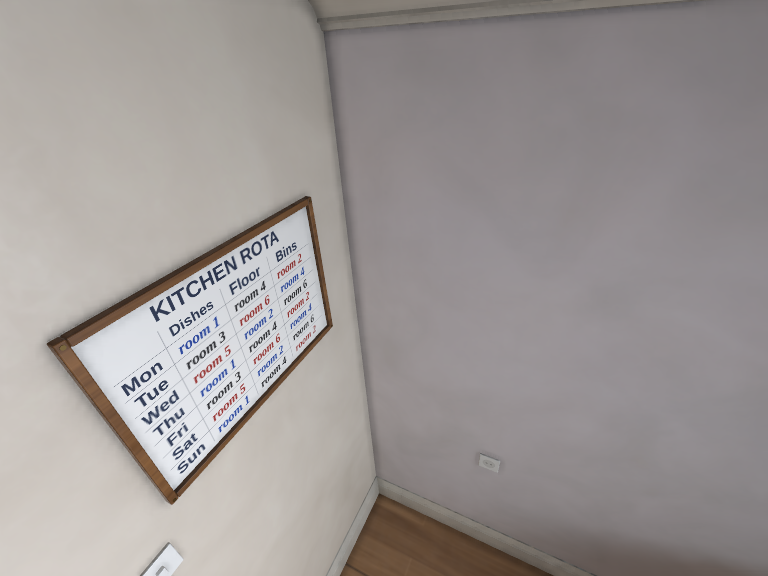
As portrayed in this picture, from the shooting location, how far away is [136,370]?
2.142ft

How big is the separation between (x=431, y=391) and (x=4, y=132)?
1.366 meters

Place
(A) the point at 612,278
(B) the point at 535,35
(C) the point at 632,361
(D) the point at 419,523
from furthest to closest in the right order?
(D) the point at 419,523
(C) the point at 632,361
(A) the point at 612,278
(B) the point at 535,35

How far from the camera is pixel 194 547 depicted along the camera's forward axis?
888mm

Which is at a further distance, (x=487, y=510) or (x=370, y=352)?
(x=487, y=510)

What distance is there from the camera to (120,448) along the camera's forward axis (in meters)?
0.665

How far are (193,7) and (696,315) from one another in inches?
48.98

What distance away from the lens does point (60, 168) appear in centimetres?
50.3

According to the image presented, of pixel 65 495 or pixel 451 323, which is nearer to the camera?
pixel 65 495

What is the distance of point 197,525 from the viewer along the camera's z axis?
0.882 metres

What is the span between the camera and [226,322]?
0.821 meters

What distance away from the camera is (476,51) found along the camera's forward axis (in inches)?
31.70

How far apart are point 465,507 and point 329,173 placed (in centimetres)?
172.4

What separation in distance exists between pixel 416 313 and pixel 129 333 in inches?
33.98

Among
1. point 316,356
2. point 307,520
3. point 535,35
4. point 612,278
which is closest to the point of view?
point 535,35

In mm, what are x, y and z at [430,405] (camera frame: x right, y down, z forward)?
(194, 491, 1529)

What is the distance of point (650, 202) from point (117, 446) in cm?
118.2

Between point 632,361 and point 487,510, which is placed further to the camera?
point 487,510

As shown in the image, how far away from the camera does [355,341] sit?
57.91 inches

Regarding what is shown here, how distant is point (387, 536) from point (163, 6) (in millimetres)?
2266

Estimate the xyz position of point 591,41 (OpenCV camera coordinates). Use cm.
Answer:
(40.5, -48.1, 71.4)

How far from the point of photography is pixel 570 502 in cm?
146.3

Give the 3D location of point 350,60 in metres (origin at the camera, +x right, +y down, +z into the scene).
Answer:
(-0.086, -0.581, 0.934)
